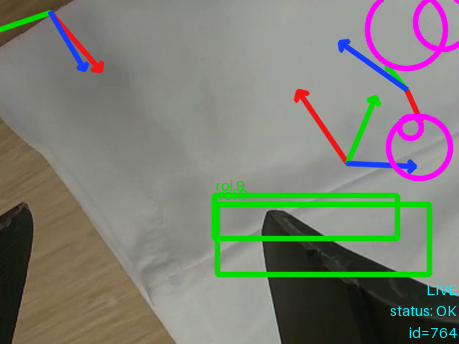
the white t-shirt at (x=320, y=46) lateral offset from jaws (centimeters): 6.2 right
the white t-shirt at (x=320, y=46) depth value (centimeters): 17.5
